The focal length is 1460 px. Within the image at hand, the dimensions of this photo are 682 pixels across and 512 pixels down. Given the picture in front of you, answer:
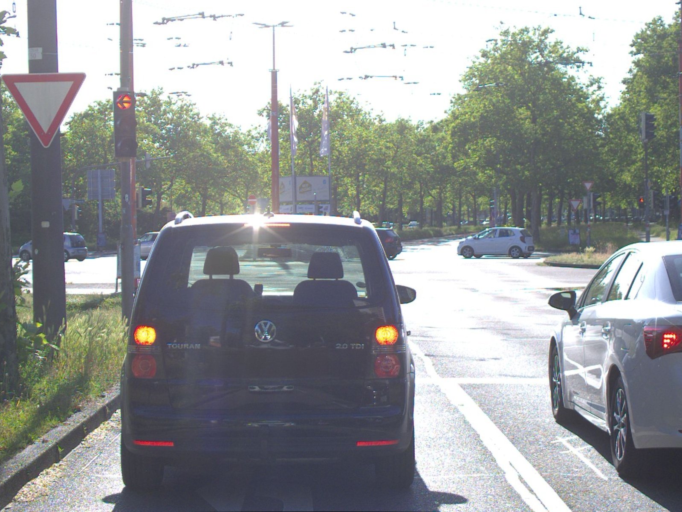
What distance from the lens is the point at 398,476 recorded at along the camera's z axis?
8.42m

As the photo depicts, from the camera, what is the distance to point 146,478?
8.14 metres

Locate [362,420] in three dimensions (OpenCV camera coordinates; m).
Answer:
(0.11, 0.88, 7.94)

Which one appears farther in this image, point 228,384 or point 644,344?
point 644,344

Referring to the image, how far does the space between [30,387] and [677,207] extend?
7013cm

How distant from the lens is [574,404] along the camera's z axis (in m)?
11.4

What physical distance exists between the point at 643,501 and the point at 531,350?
10846 mm

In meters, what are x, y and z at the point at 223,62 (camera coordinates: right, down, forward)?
(-2.62, -4.29, 32.63)

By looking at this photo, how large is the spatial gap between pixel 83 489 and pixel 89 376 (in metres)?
4.46

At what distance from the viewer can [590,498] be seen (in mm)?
8424

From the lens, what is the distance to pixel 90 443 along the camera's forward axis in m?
10.5

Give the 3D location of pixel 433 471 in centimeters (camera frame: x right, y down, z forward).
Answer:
(60, 138, 947)

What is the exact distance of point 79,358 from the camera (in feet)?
45.3

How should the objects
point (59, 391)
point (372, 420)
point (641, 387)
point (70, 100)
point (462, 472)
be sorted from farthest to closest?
point (70, 100) > point (59, 391) > point (462, 472) > point (641, 387) > point (372, 420)

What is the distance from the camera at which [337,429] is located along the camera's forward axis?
313 inches

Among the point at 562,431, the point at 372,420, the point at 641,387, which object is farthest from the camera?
the point at 562,431

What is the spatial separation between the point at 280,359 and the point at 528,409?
17.2 ft

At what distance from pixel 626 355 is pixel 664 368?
664 millimetres

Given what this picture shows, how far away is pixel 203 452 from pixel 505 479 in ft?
6.13

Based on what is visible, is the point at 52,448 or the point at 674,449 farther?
the point at 52,448

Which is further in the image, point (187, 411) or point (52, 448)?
point (52, 448)

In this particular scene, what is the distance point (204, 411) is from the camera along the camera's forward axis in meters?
8.00

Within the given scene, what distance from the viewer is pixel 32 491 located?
27.6ft
